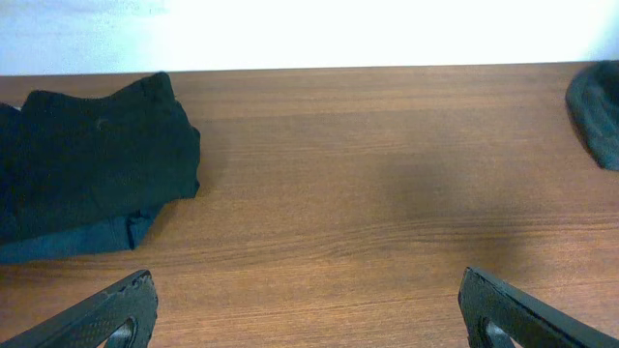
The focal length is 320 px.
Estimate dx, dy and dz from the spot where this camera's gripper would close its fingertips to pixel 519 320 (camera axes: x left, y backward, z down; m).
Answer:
(-0.048, 0.026, -0.001)

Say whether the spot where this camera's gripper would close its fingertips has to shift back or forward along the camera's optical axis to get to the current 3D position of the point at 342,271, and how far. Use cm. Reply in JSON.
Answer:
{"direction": "forward", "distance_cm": 29.7}

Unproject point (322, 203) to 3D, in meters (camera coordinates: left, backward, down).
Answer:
(-0.017, -0.452, 0.041)

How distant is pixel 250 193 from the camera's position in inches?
17.96

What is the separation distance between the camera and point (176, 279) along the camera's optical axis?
37.4cm

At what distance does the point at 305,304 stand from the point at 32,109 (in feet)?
1.547

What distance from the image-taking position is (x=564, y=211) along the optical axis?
46.5 centimetres

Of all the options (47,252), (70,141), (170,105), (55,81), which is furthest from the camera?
(55,81)

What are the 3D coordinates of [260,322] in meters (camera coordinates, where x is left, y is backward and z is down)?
(0.056, -0.350, 0.165)

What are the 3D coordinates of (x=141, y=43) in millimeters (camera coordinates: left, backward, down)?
(313, -576, -244)

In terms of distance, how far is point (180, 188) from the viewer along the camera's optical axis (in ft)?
1.367

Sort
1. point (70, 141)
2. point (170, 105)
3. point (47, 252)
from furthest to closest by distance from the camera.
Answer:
point (170, 105) → point (70, 141) → point (47, 252)

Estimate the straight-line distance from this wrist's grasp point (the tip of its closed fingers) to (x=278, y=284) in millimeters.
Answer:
300

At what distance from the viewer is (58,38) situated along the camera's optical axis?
0.550 meters

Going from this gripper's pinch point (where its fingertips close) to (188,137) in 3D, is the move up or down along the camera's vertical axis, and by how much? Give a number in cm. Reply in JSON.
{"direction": "up", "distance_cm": 8.8}

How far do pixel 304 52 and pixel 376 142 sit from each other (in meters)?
0.251

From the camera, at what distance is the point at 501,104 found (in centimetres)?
61.3

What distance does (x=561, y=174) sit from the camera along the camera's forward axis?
0.511 metres

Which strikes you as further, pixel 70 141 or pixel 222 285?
pixel 70 141

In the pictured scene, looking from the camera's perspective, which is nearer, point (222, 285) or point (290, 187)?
point (222, 285)

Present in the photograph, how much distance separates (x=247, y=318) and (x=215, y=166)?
231mm

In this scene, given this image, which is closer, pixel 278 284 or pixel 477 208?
pixel 278 284

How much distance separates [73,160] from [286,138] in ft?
0.979

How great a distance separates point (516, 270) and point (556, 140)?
299mm

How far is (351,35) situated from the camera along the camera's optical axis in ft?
2.029

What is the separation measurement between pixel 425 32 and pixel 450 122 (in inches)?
7.98

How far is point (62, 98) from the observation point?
0.474 meters
